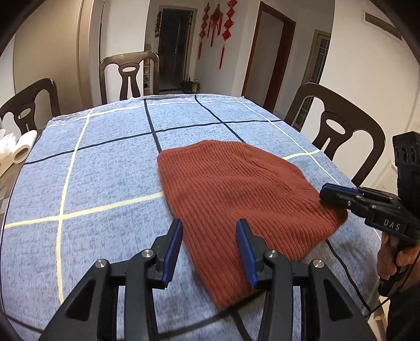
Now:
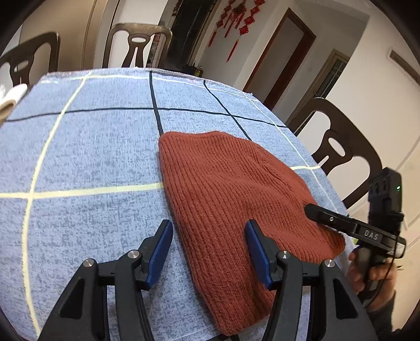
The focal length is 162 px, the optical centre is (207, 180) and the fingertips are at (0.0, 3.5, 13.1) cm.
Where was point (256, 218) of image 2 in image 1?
[241, 206]
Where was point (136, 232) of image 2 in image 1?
[146, 230]
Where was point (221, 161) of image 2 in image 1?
[209, 165]
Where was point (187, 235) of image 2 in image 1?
[184, 226]
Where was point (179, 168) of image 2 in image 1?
[173, 178]
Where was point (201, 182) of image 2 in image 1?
[191, 184]
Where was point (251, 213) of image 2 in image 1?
[235, 201]
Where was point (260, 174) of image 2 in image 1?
[246, 168]
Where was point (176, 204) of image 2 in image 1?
[173, 204]
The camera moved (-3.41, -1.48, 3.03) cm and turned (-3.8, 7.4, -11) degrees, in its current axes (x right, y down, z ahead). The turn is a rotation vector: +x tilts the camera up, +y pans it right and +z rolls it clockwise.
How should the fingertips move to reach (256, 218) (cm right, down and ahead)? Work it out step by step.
Match in image 1: (241, 206)
Lens distortion: small
With the camera's turn undone = (241, 206) rotated by (3.8, -7.4, 11) degrees = (215, 199)
Shift in x = 215 - 256 = -41 px
Pixels from centre = 215 - 207 = 8 px
Depth = (focal length * move right - pixels from centre * move ahead) / shift = (162 * (-3.41) - 8 * 3.03) / (-41) = (-552.42 - 24.24) / (-41) = -576.66 / (-41) = 14.1 cm
Right of the camera ≈ 4.5 cm
Down from the camera ≈ 3.5 cm
From the fingertips = (right, down, depth) - fingertips = (4.5, 3.5, 14.1) - (0.0, 3.5, 13.1) = (4.5, 0.0, 1.0) cm
Between the fingers? maybe
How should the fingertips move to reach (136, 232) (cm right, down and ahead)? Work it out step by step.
Match in image 1: (146, 230)
Lens distortion: large, but it has little effect on this depth
With the camera's turn undone = (146, 230) rotated by (3.8, -7.4, 11) degrees = (114, 206)
Shift in y = 206 - 232 = -26 px
Pixels from centre = 206 - 180 = 26 px
Depth = (focal length * move down - pixels from centre * move ahead) / shift = (162 * (-1.48) - 26 * 3.03) / (-26) = (-239.76 - 78.78) / (-26) = -318.54 / (-26) = 12.3 cm
Right of the camera ≈ -6.1 cm
Down from the camera ≈ 4.4 cm
From the fingertips = (right, down, depth) - fingertips = (-6.1, 4.4, 12.3) - (0.0, 3.5, 13.1) = (-6.1, 0.9, -0.8) cm
Between the fingers? no
